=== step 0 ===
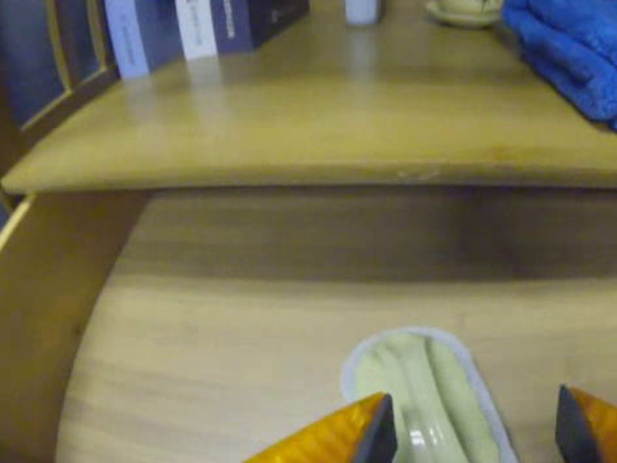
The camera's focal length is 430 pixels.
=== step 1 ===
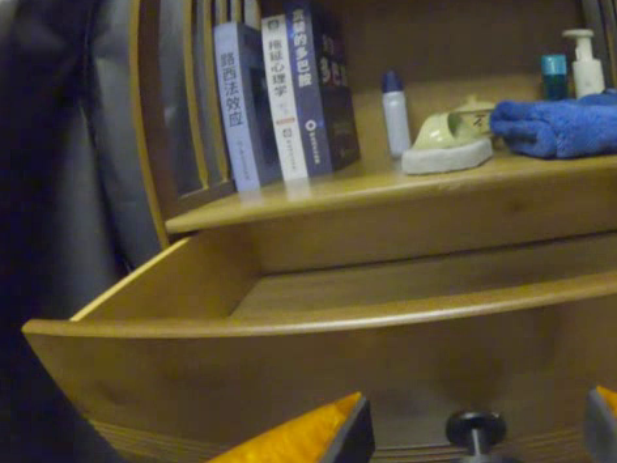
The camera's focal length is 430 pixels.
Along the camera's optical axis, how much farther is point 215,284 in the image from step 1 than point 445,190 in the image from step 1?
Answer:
111 mm.
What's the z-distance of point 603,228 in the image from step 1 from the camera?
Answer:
409 mm.
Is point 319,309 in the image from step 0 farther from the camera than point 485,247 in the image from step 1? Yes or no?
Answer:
No.
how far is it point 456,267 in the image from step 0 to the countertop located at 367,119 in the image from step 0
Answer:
137 mm.
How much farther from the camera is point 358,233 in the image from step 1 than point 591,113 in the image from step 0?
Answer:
324 mm.
